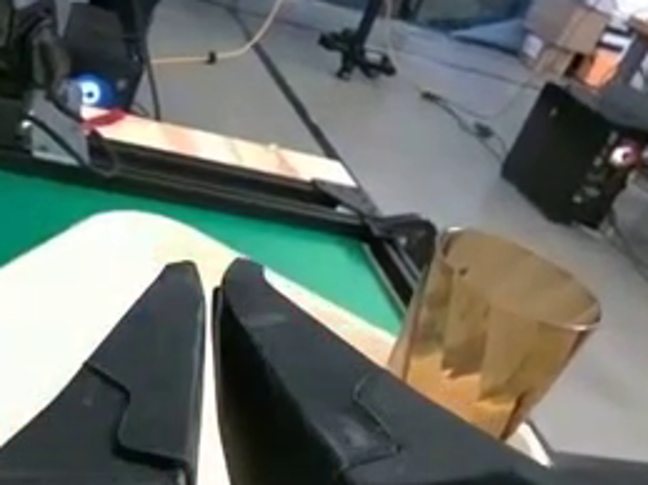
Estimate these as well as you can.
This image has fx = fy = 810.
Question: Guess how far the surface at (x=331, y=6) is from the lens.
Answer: about 4556 mm

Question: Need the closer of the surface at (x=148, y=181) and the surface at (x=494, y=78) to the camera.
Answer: the surface at (x=148, y=181)

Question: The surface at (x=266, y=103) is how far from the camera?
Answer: about 3410 mm

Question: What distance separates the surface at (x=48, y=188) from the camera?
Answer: about 636 mm

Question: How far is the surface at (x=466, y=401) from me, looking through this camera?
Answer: about 445 mm

